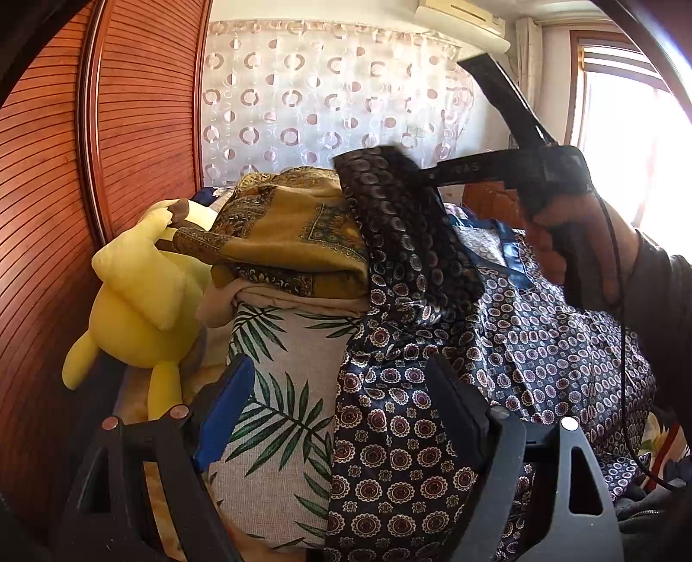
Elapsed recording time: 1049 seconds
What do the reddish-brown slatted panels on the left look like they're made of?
Wood
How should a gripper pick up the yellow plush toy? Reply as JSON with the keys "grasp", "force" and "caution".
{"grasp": "close around a limb or another narrow soft part", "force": "gentle", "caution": "avoid dragging the nearby fabrics along with it"}
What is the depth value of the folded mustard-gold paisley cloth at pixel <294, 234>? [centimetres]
About 23.9 cm.
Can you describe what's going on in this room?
Fabrics and clothing are laid out in a bright room, with a yellow plush toy beside them. A hand on the right holds a black gripper-like tool that is lifting part of a dark patterned cloth. A patterned curtain and a sunlit window are in the background.
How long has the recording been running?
1049 seconds
